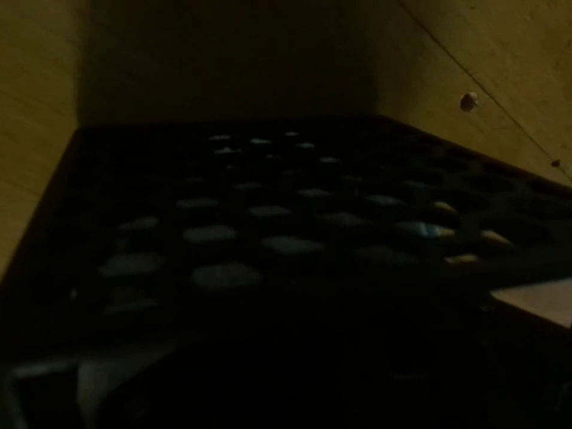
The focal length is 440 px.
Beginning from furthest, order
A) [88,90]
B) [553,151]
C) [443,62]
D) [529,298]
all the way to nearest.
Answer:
[529,298] > [553,151] > [443,62] > [88,90]

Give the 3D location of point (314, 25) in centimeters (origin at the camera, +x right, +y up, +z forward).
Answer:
(1.2, 7.8, 18.3)

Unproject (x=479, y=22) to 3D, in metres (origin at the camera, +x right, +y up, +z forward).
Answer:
(0.089, 0.089, 0.205)

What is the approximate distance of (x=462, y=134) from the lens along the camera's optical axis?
22.8cm

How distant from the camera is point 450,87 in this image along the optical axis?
0.704 ft

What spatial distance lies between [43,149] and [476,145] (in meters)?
0.206

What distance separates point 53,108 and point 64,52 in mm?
21

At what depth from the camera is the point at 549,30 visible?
21.9 cm

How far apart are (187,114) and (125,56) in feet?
0.104

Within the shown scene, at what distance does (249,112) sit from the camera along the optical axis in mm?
189

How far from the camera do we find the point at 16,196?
172 mm

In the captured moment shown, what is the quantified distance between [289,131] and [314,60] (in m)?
0.036

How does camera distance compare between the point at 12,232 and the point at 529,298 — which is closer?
the point at 12,232

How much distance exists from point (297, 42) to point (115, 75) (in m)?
0.074

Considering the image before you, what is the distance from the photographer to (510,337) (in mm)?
111

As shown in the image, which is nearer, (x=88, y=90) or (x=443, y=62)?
(x=88, y=90)

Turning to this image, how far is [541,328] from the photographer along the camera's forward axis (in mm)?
114

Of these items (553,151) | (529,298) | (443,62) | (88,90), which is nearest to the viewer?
(88,90)

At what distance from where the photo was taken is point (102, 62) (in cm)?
16.3

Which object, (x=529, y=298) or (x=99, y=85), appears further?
(x=529, y=298)

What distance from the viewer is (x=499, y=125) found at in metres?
0.233

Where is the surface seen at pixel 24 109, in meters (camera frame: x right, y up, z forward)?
(-0.098, 0.040, 0.161)

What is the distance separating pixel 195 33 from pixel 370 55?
0.252 feet
